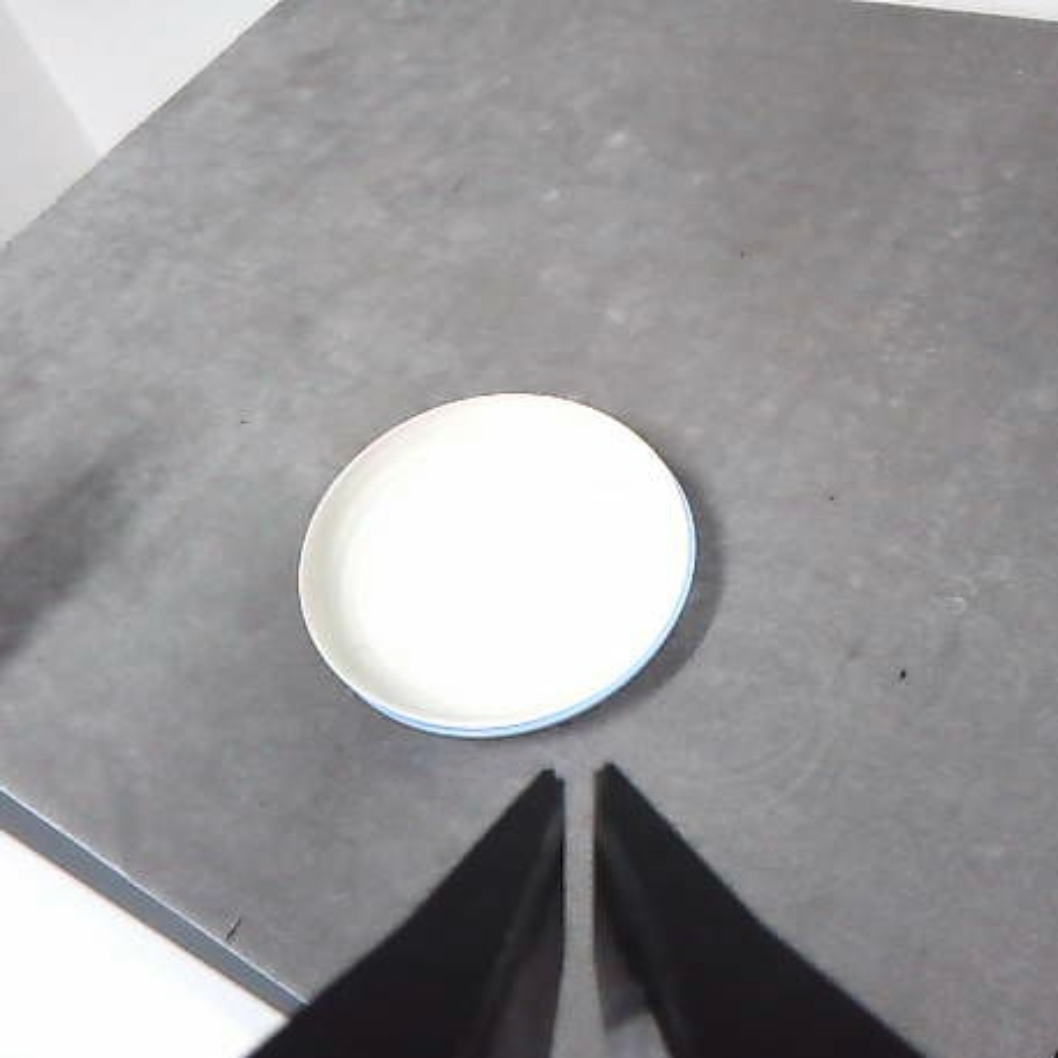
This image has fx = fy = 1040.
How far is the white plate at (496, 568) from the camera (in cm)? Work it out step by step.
Actual size ≈ 19.7 cm
Edge pixels: (364, 696), (629, 431)
Size in pixels = √((629 − 364)² + (696 − 431)²) = 375 px
Distance = focal length × actual size / size in pixels = 1040 × 19.7 / 375 = 54.6 cm
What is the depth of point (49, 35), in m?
1.356
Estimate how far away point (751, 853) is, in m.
0.451
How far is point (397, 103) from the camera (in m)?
0.837
